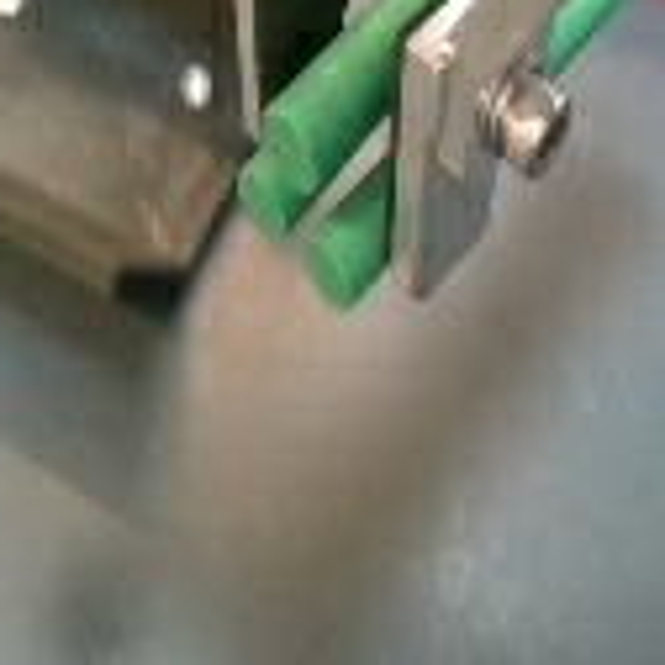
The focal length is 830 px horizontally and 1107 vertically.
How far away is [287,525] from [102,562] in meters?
0.05

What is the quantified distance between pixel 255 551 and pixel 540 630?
7.3cm

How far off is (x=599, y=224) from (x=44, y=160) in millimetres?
175

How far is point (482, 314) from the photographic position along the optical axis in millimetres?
245

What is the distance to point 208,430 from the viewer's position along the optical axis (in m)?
0.23

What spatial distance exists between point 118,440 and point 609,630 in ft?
0.44

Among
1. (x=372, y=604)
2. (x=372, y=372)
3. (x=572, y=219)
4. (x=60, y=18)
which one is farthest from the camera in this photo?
(x=60, y=18)

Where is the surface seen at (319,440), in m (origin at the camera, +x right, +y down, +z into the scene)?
(-0.004, 0.022, 0.226)

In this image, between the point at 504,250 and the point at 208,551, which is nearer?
the point at 208,551

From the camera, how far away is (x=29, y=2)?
0.939 ft

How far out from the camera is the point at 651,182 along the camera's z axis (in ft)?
0.88

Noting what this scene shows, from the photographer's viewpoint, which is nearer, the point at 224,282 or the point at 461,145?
the point at 461,145

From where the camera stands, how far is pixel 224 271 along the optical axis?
0.816ft

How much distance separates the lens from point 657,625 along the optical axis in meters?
0.21

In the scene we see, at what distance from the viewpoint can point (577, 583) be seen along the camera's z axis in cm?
21.1

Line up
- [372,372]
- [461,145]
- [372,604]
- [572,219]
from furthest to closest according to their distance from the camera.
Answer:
[572,219] > [372,372] > [372,604] > [461,145]

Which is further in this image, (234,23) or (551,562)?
(234,23)

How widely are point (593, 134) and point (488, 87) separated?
18.4cm

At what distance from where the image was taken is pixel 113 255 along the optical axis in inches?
8.23

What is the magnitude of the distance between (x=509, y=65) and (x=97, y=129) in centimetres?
18.6

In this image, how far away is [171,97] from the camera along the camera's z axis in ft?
0.88

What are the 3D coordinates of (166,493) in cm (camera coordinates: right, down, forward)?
(-4.4, 3.2, 21.8)

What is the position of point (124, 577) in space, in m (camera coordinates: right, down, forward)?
(-0.053, 0.047, 0.208)
